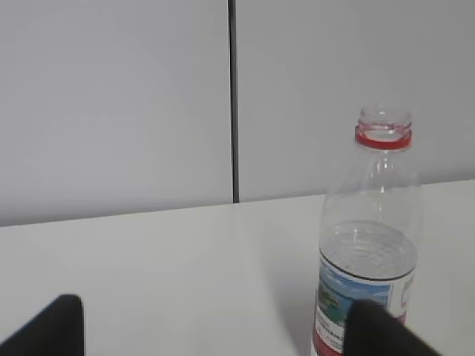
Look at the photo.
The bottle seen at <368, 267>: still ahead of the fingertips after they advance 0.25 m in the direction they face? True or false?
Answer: False.
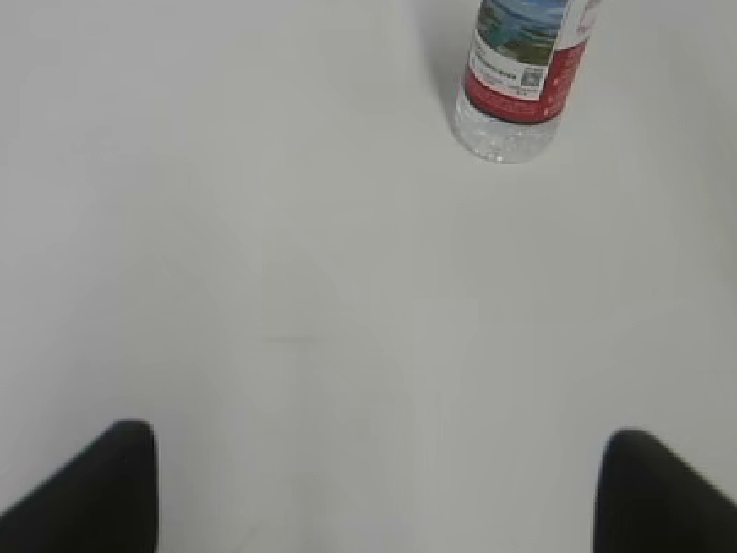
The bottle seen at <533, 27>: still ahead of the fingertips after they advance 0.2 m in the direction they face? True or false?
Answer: True.
